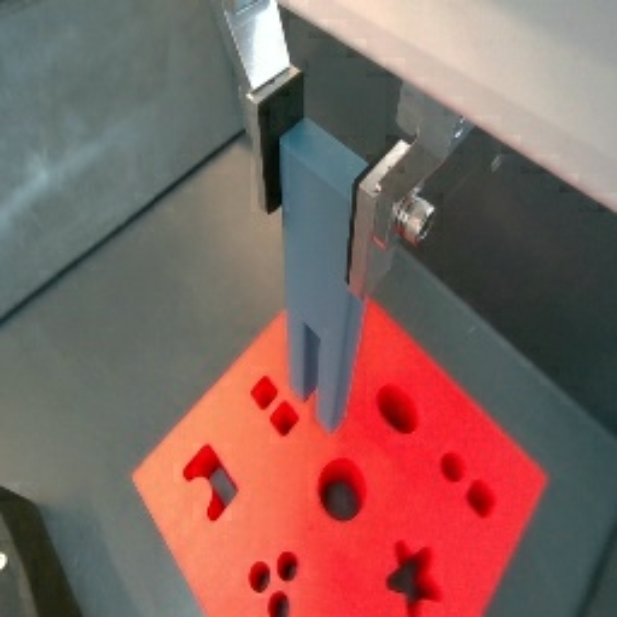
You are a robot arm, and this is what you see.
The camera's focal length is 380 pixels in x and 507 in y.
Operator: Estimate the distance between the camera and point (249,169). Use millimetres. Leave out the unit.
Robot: 510
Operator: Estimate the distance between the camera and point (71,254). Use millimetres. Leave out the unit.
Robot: 440
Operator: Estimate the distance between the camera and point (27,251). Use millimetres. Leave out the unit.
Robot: 419
